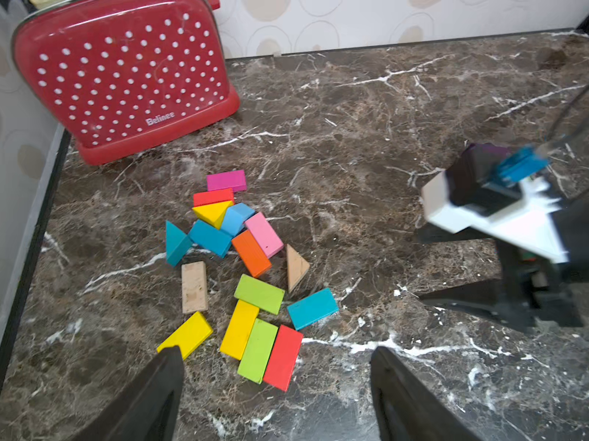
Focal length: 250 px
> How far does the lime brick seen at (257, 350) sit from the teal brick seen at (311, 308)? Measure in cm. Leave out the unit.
8.1
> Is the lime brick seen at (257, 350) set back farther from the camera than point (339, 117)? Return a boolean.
False
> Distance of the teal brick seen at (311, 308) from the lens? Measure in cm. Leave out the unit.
31.2
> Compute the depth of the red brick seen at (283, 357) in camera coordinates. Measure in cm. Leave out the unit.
28.7
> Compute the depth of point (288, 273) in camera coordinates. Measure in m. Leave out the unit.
0.318
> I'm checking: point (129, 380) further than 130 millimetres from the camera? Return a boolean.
True
